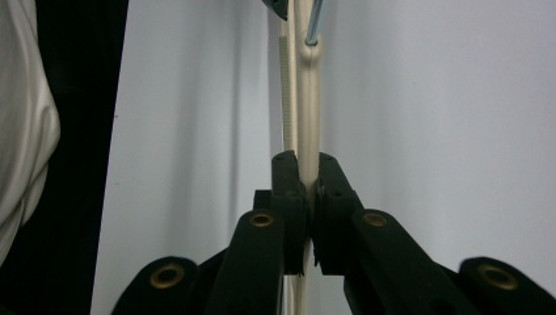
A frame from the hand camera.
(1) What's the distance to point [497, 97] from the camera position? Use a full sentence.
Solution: Point [497, 97] lies at roughly 9.1 inches from the camera.
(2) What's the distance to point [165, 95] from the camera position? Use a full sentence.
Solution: Point [165, 95] lies at roughly 8.1 inches from the camera.
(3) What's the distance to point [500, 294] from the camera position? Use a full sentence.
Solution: Point [500, 294] lies at roughly 2.1 inches from the camera.
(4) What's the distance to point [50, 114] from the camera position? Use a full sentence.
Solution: Point [50, 114] lies at roughly 8.9 inches from the camera.
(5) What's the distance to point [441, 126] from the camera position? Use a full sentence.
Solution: Point [441, 126] lies at roughly 8.8 inches from the camera.
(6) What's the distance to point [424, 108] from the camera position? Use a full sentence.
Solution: Point [424, 108] lies at roughly 8.8 inches from the camera.
